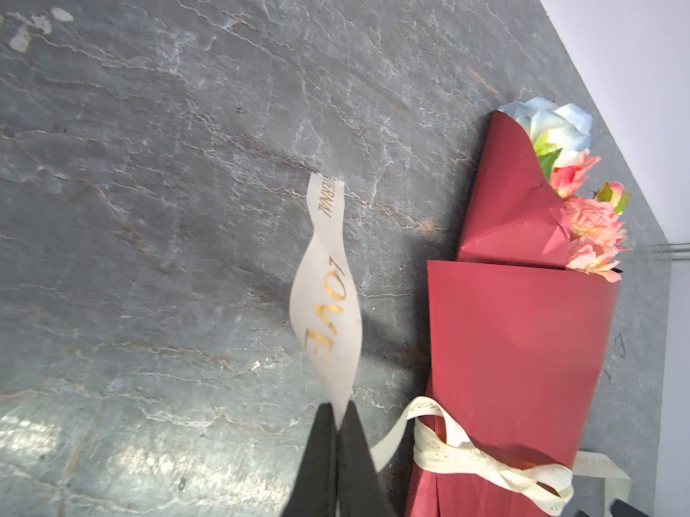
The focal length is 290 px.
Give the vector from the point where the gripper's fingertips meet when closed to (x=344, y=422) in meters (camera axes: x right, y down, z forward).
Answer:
(0.006, -0.007, -0.013)

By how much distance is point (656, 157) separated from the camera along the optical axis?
0.542m

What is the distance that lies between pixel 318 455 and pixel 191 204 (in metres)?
0.138

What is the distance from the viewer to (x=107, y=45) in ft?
0.454

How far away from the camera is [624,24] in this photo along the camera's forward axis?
399 mm

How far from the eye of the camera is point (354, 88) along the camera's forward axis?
8.68 inches

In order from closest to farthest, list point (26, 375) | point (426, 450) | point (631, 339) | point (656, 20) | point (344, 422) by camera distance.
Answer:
point (344, 422), point (26, 375), point (426, 450), point (656, 20), point (631, 339)

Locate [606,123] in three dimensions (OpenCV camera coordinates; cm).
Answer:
(44.1, -21.3, 51.2)

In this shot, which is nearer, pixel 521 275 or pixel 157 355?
pixel 157 355

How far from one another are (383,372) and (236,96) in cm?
20.4

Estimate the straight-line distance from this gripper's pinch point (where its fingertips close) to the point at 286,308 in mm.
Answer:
98

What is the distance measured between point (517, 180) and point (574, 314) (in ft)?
0.423

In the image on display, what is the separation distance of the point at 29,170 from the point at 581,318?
1.326ft

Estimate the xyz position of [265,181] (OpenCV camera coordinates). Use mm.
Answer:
(-50, -45, 180)

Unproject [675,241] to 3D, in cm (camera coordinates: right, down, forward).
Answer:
(74.3, -3.6, 69.4)

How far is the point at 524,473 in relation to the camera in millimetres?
238

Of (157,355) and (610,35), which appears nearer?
(157,355)

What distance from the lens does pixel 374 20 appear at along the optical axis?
234 millimetres

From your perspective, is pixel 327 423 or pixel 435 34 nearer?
pixel 327 423

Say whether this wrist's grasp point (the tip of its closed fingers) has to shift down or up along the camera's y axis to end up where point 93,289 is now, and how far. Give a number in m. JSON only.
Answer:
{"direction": "up", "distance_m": 0.036}

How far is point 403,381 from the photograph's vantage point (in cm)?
23.6

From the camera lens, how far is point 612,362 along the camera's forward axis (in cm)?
46.4

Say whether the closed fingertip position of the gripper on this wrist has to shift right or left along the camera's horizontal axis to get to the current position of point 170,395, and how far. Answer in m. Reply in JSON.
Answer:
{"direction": "left", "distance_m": 0.086}

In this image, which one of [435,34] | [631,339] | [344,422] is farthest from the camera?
[631,339]

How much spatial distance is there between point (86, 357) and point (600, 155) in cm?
66.0

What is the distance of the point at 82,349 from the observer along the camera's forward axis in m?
0.130

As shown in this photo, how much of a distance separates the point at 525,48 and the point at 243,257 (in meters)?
0.415
